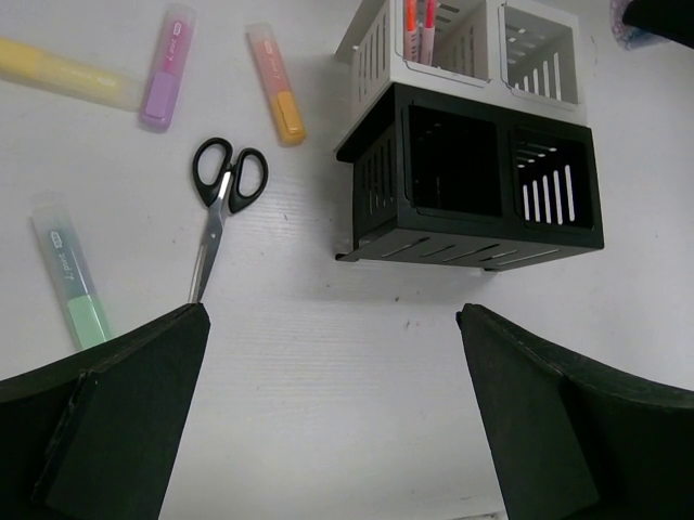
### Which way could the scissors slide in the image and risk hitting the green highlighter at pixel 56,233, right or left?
left

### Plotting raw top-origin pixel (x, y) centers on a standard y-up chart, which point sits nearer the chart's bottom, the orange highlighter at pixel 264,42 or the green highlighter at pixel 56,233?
the orange highlighter

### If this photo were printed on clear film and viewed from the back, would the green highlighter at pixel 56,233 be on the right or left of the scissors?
right

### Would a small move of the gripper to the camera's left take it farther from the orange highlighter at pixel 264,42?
no

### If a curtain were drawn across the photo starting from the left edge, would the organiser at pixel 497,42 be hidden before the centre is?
no

